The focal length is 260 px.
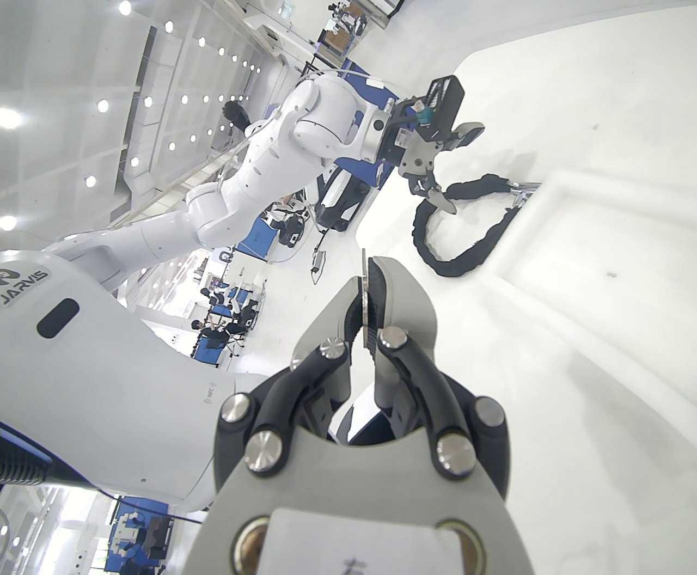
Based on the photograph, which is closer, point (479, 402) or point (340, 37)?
point (479, 402)

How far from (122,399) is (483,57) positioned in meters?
0.971

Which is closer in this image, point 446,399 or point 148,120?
point 446,399

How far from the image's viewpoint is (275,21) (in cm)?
535.4

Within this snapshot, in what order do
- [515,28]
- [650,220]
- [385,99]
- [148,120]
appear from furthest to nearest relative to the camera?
[148,120] > [515,28] > [385,99] > [650,220]

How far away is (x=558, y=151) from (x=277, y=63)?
752.0cm

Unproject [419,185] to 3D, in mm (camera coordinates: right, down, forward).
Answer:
(100, -142, 414)

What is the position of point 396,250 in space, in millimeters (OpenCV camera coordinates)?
(92, -57, 603)

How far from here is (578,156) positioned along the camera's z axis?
0.326m

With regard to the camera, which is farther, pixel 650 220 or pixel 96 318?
pixel 96 318

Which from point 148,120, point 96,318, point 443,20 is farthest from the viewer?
point 148,120

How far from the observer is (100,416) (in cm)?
30.4

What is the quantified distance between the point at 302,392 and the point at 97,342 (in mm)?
430

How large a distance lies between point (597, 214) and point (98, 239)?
76.2 centimetres

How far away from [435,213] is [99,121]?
5091mm

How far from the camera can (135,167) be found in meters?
4.372

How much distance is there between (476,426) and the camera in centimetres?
6.5

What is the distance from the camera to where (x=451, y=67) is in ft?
7.309

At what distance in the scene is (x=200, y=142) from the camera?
18.487ft

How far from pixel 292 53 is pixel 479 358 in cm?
756.4

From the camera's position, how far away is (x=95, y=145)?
11.029ft

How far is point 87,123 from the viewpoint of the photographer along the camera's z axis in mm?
3114

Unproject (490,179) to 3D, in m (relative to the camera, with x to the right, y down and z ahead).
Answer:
(0.214, -0.153, 0.416)
